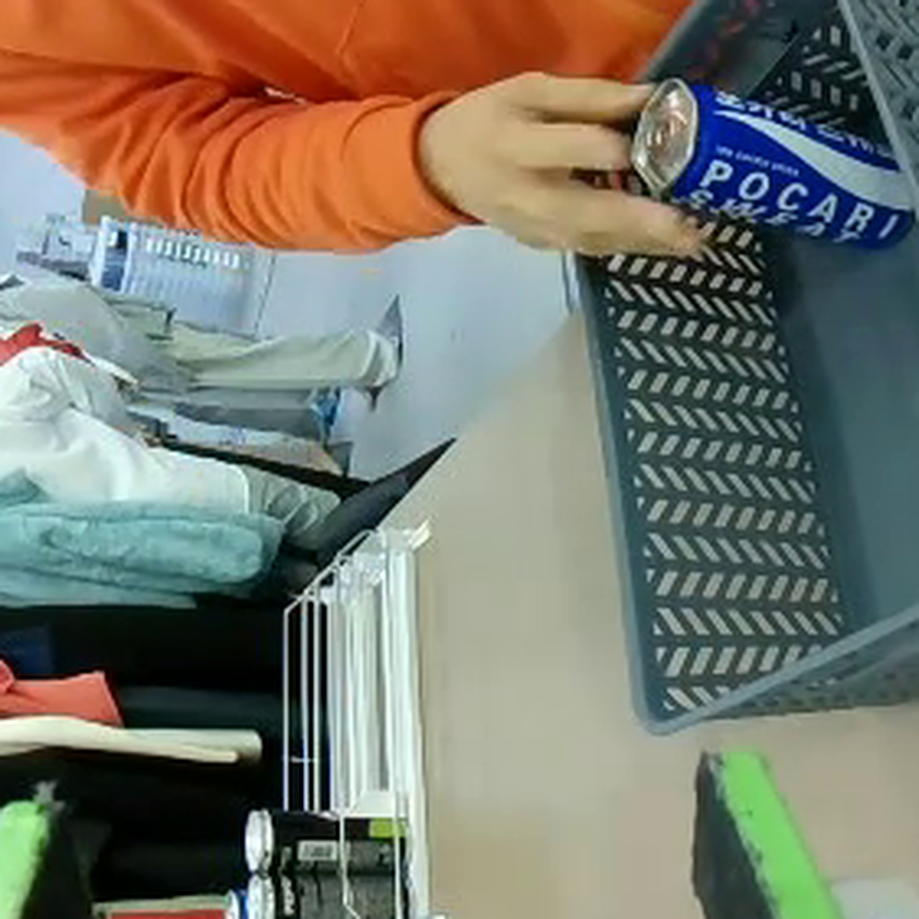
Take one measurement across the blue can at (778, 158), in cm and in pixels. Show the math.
Physical size ≈ 5.1 cm
Edges: (762, 224), (789, 116)
Size in pixels = sqrt((789 - 762)^2 + (224 - 116)^2) = 111 px
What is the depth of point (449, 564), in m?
1.11
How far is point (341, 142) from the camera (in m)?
0.60
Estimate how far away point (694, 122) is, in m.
0.49
